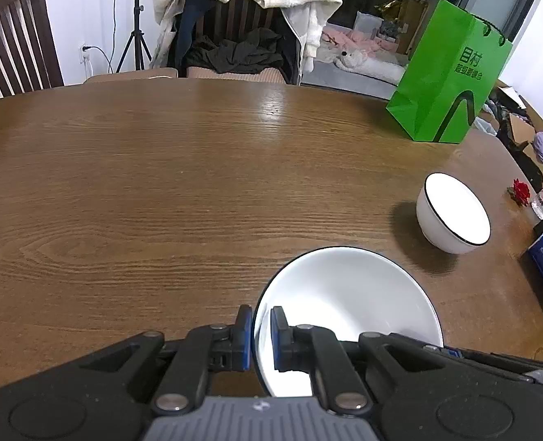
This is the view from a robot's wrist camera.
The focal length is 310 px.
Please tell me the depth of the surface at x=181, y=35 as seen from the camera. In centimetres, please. About 96.7 centimetres.
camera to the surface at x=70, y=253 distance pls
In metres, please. About 0.263 metres.
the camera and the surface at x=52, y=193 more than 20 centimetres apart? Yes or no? Yes.
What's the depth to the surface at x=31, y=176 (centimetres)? About 30.5 centimetres.
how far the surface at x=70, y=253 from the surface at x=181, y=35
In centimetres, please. About 102.5 centimetres.
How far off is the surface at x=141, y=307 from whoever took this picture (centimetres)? About 25.2 centimetres.
